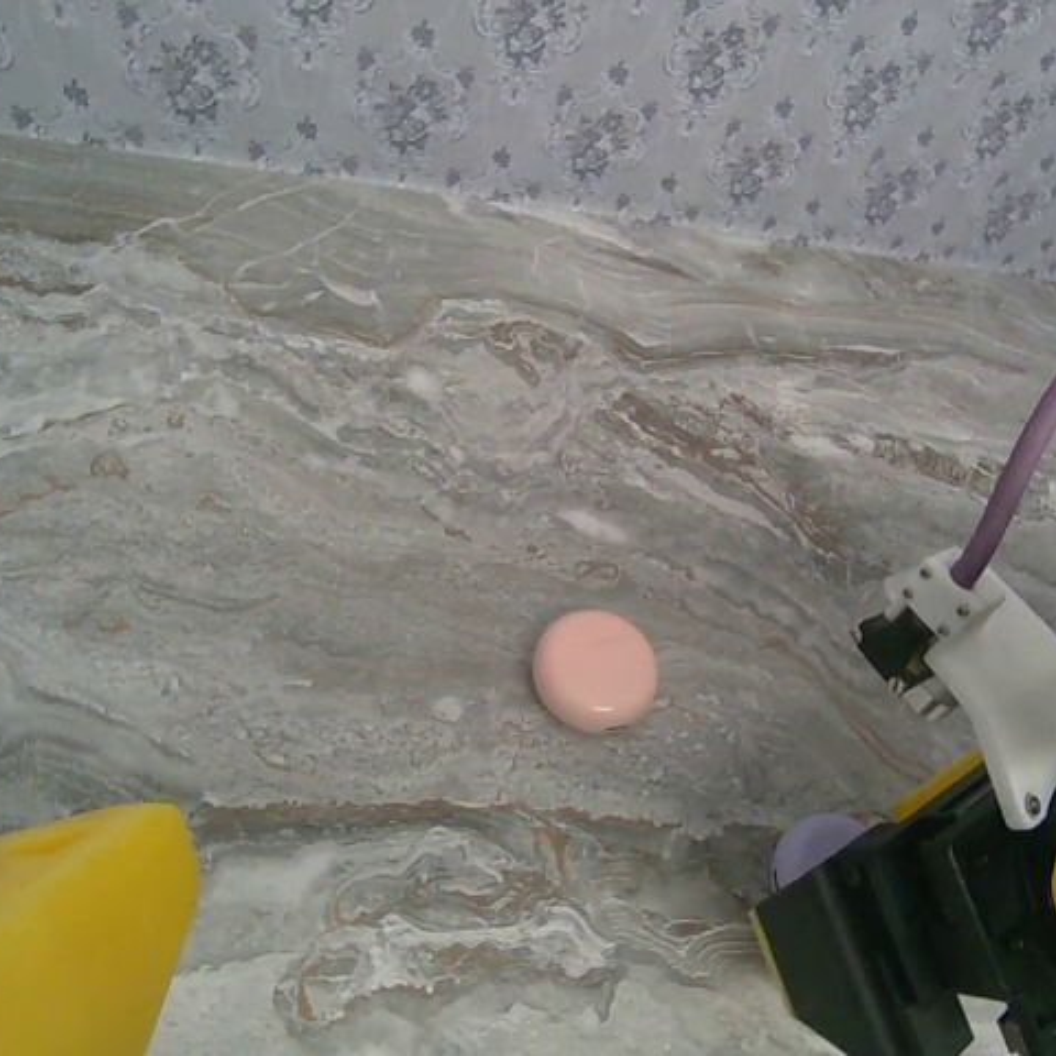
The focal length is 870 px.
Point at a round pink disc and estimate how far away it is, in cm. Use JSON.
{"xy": [592, 661], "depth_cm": 33.0}
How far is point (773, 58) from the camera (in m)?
0.531
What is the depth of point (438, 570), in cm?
35.8
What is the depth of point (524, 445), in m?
0.416
